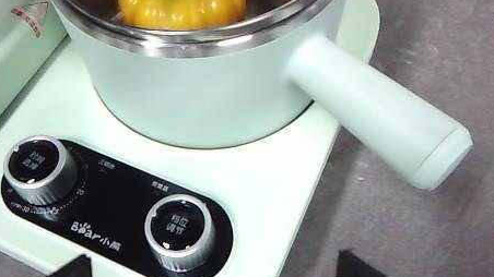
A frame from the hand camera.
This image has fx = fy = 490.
Which half of the photo could be discarded by mistake without losing the handle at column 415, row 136, right or left?
left
Between saying the handle is on the photo's right and saying it is on the photo's left, which is accurate, the second or the first?
the first
